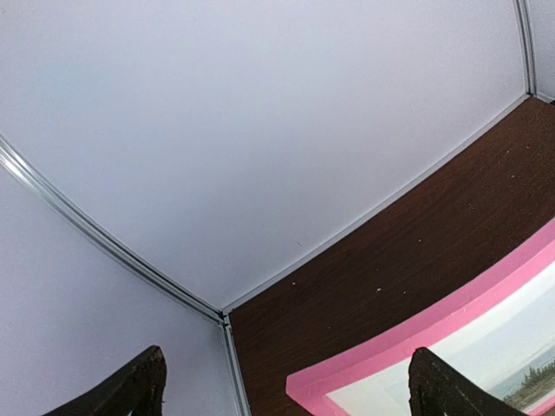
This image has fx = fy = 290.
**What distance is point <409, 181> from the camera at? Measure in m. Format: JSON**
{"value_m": 0.695}

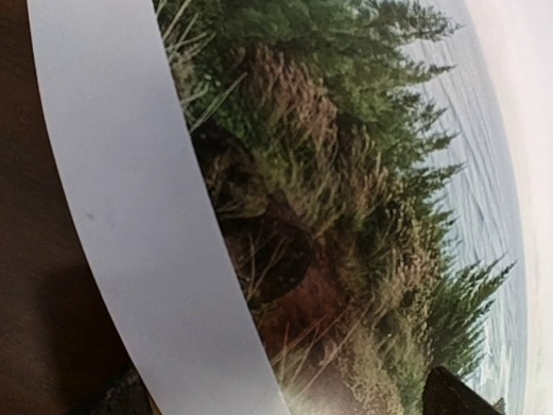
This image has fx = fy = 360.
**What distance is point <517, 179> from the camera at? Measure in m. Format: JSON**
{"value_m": 0.135}

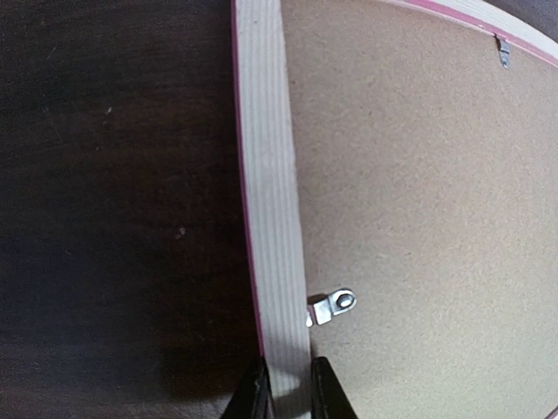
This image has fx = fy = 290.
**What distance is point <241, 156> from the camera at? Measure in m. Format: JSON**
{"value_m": 0.086}

